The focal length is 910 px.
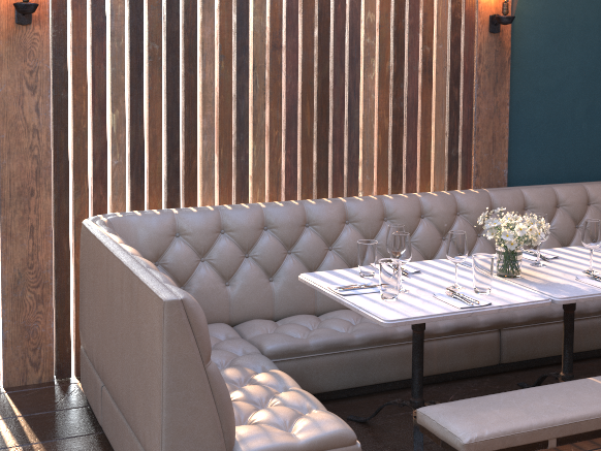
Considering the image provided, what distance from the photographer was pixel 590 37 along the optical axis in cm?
579

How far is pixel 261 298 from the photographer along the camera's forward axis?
15.6ft

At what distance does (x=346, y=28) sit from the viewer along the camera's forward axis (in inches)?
200

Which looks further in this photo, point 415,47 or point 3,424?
point 415,47

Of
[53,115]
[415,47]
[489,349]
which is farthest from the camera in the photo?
[415,47]

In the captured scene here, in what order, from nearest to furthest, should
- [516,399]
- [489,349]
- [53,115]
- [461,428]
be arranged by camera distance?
[461,428]
[516,399]
[53,115]
[489,349]

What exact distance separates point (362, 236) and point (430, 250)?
0.41 m

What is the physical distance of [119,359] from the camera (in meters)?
3.66

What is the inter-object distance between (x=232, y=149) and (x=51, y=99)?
1.00 metres

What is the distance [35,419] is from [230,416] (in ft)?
4.64

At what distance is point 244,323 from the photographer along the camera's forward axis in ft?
15.4

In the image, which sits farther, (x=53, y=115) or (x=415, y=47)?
(x=415, y=47)

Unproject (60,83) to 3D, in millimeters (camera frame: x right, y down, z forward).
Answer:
(-1189, -703, 4467)

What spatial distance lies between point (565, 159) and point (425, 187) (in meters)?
1.08

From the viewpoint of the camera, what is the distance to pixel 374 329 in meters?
4.57

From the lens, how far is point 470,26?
17.6 ft

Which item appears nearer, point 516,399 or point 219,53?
point 516,399

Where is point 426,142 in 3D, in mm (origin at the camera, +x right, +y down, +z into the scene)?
(748, -488, 5383)

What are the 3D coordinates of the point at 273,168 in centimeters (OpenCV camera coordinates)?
(-15, -31, 502)

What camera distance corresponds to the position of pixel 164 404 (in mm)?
3116

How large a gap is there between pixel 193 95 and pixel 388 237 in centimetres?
141

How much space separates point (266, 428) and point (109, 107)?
1.99m

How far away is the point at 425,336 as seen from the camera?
466 centimetres
